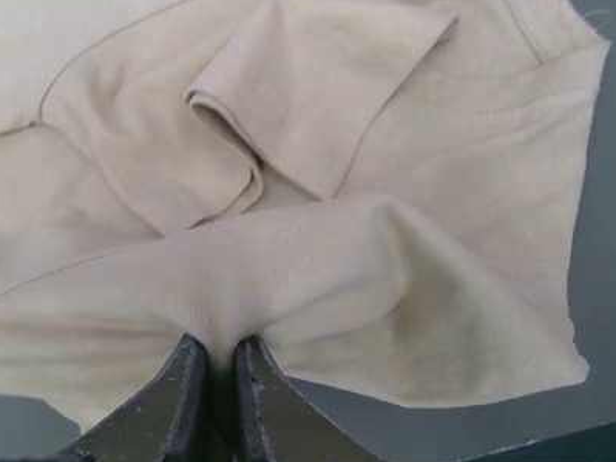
What depth does the camera see the tan cloth near [17, 90] at? Tell me briefly. -> Roughly 11.2 inches from the viewpoint.
How far to the left or right of where the gripper is pointing is the tan cloth near [17, 90]? Tell me briefly. -> Around 3.9 inches left.
